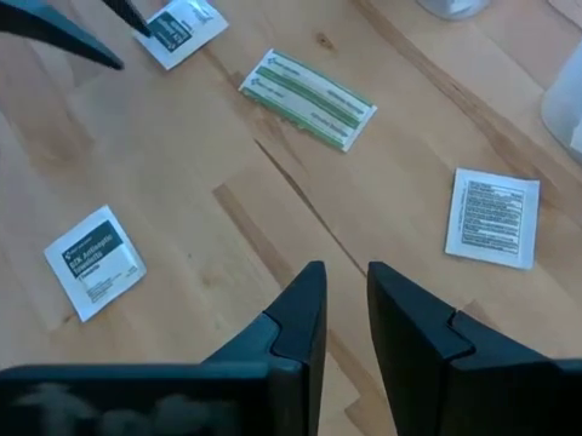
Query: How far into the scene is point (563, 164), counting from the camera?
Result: 9.4 inches
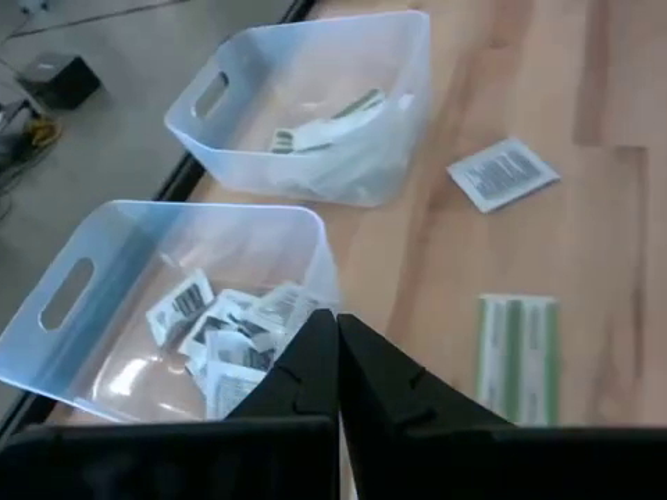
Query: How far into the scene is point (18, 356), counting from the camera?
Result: 10.6 inches
